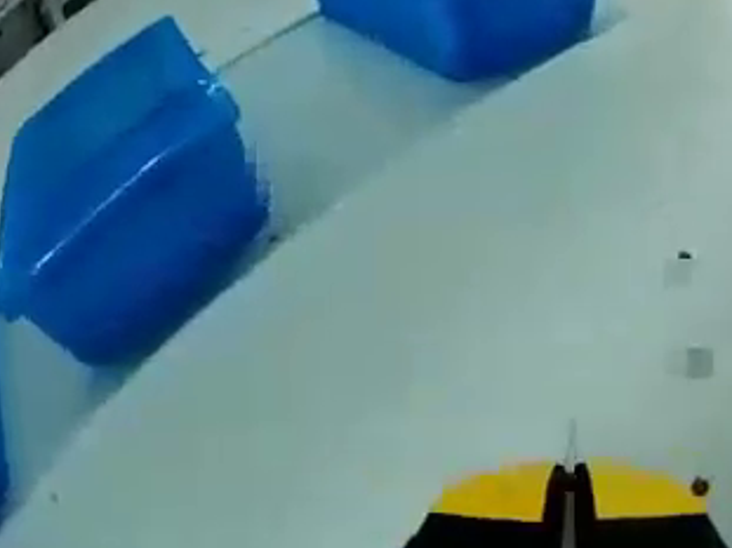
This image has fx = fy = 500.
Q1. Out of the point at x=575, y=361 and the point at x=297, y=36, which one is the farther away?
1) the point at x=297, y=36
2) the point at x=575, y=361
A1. 1

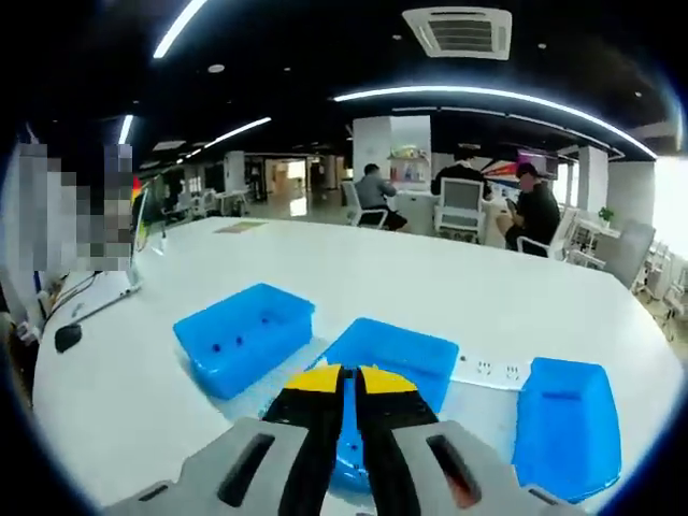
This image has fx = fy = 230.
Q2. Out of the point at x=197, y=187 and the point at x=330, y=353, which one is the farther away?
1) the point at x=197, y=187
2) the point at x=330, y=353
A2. 1

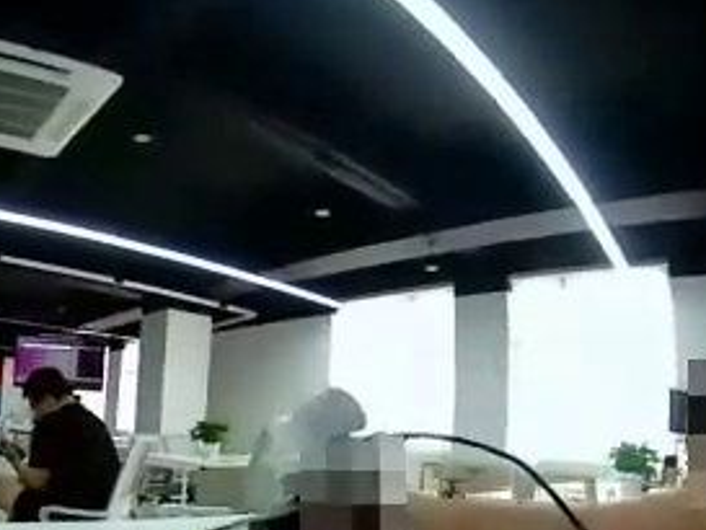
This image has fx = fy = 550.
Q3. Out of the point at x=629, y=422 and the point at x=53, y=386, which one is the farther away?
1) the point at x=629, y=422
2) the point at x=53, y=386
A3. 1

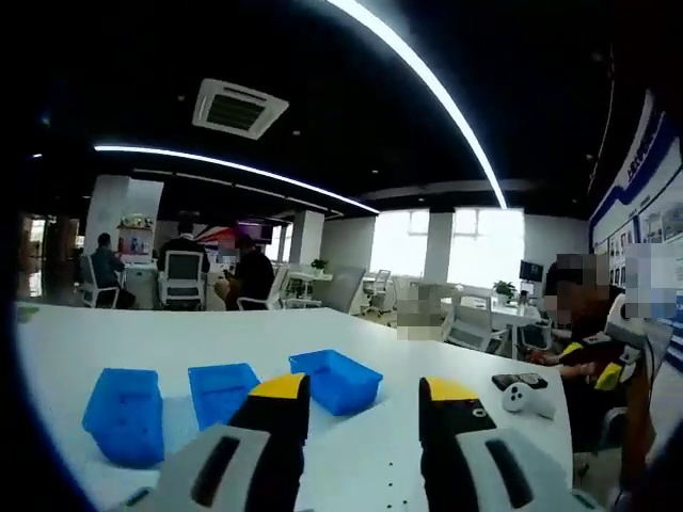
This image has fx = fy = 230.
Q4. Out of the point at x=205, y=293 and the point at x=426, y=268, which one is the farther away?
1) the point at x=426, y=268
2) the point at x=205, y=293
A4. 1

